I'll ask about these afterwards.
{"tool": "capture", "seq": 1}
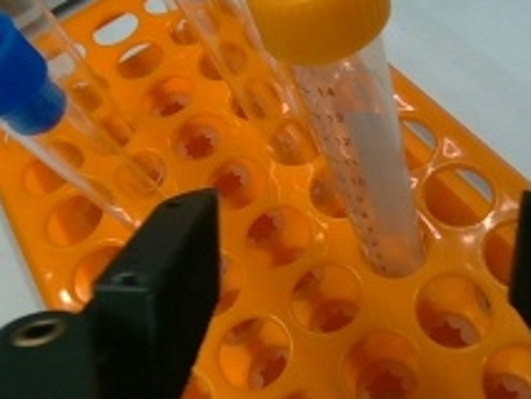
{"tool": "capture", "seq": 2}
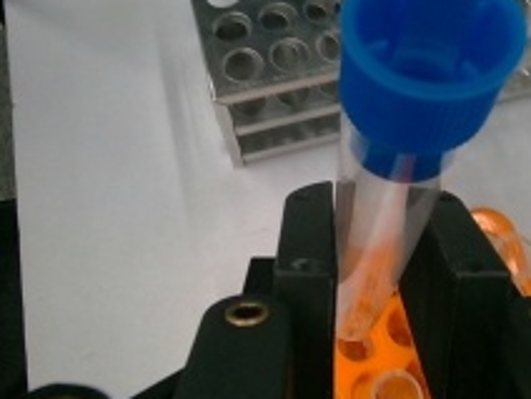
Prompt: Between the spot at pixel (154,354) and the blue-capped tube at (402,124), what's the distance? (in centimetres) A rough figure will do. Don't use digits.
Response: Twenty-six centimetres.

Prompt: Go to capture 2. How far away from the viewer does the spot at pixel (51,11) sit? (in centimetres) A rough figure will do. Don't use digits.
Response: Thirty-eight centimetres.

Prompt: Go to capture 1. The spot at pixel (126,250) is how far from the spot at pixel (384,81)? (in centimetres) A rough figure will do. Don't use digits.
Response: Five centimetres.

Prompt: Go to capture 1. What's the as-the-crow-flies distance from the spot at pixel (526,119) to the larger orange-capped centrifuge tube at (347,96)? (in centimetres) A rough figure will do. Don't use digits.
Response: Fifteen centimetres.

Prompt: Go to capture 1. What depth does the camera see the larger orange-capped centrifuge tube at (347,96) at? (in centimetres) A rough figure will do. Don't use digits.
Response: Nine centimetres.

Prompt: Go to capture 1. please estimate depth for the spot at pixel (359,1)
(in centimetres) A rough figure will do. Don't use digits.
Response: Seven centimetres.

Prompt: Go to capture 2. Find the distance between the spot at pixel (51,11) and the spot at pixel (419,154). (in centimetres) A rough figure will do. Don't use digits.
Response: Thirty-nine centimetres.

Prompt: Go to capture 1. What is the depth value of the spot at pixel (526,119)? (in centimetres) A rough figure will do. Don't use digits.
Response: Twenty centimetres.

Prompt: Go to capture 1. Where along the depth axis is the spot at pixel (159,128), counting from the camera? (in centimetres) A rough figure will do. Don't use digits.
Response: Eighteen centimetres.

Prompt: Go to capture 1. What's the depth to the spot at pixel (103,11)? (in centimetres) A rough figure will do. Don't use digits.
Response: Twenty-one centimetres.

